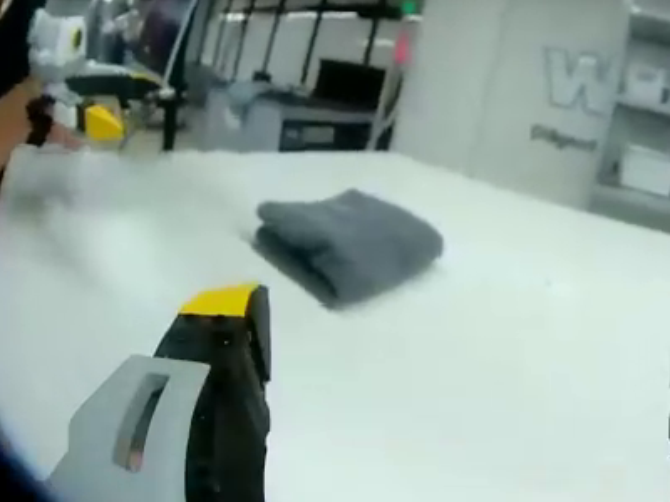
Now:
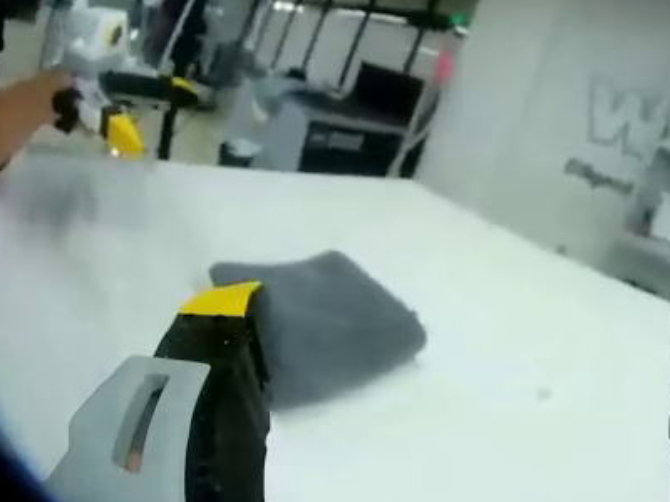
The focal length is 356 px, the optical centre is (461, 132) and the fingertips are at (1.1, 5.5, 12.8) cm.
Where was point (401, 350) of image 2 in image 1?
[423, 258]
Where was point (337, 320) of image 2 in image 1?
[365, 237]
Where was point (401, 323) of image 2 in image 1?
[421, 235]
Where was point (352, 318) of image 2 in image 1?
[378, 236]
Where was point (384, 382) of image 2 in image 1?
[411, 284]
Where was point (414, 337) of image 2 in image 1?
[434, 245]
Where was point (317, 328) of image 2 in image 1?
[348, 245]
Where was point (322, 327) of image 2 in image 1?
[353, 244]
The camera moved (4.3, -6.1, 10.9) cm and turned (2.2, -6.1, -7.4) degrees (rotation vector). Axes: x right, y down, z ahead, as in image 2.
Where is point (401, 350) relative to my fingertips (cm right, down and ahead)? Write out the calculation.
In image 1: (423, 258)
Lens distortion: too large to triangulate
Estimated depth ≈ 30.4 cm
Right of the camera ≈ -6.0 cm
Down from the camera ≈ 21.8 cm
Offset = (right, down, depth) − fingertips = (-6.0, 21.8, 30.4) − (1.1, 5.5, 12.8) = (-7.1, 16.3, 17.6) cm
Between the fingers? no
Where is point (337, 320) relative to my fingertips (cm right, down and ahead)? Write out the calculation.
In image 1: (365, 237)
Lens distortion: too large to triangulate
Estimated depth ≈ 29.8 cm
Right of the camera ≈ -12.1 cm
Down from the camera ≈ 18.4 cm
Offset = (right, down, depth) − fingertips = (-12.1, 18.4, 29.8) − (1.1, 5.5, 12.8) = (-13.2, 12.9, 17.0) cm
Between the fingers? no
